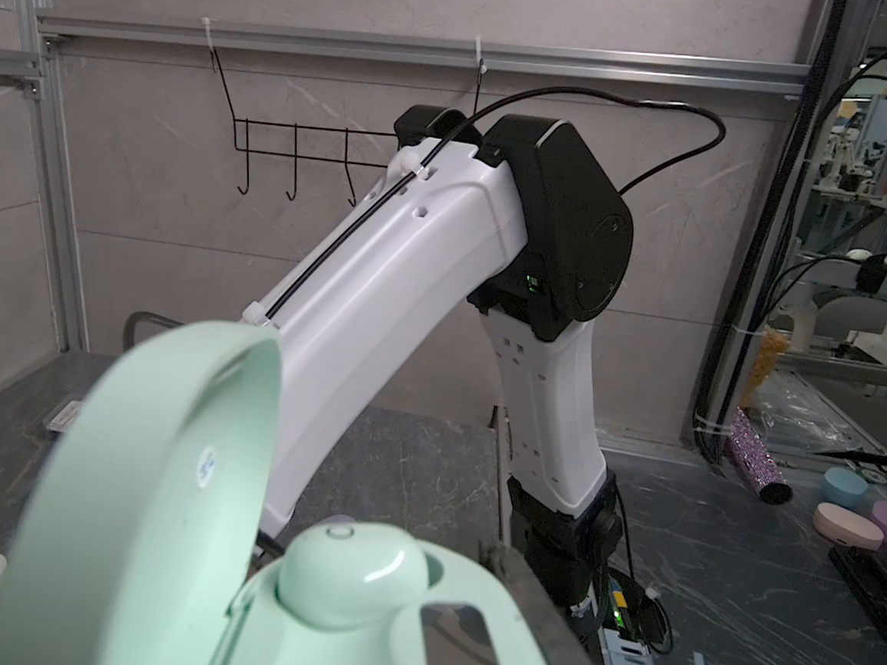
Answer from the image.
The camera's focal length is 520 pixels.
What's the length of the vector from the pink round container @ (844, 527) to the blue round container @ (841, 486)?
92 millimetres
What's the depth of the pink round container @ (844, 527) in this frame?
589 millimetres
